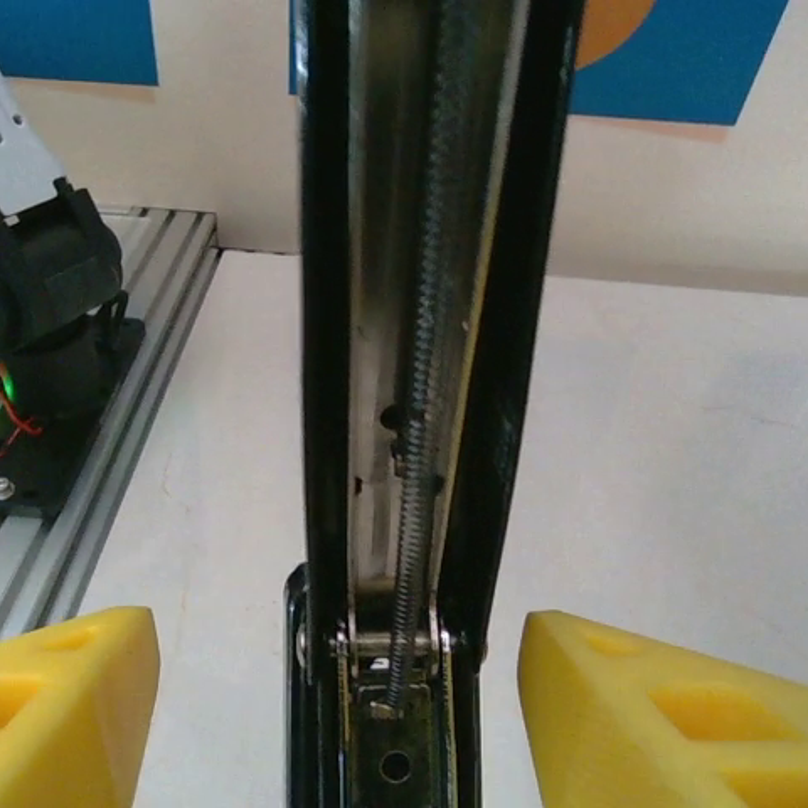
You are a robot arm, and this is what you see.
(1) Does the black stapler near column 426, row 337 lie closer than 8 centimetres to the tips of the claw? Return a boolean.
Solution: true
